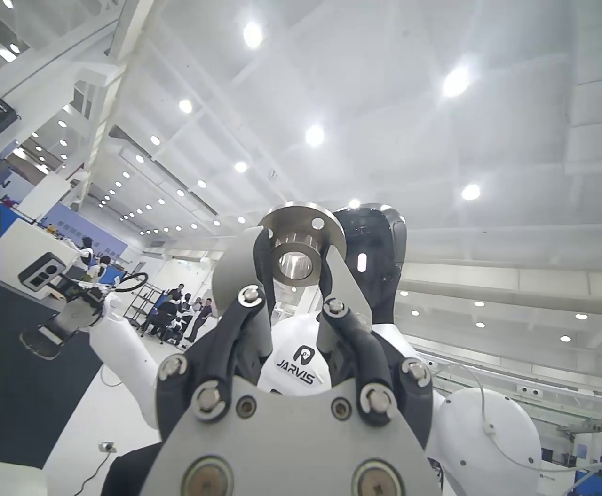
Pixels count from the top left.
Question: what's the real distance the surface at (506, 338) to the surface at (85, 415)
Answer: Just about 6.96 m.

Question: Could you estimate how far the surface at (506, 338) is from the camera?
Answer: It's about 4.54 m away.

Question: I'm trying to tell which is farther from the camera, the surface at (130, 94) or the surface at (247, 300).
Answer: The surface at (130, 94) is deeper.

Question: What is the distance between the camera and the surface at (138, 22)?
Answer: It's roughly 3.43 m from the lens.

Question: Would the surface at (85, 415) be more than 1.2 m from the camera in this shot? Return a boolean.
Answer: True

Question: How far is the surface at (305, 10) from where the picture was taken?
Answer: 2.47 m.

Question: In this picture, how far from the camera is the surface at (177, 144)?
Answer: It's 5.07 m away.

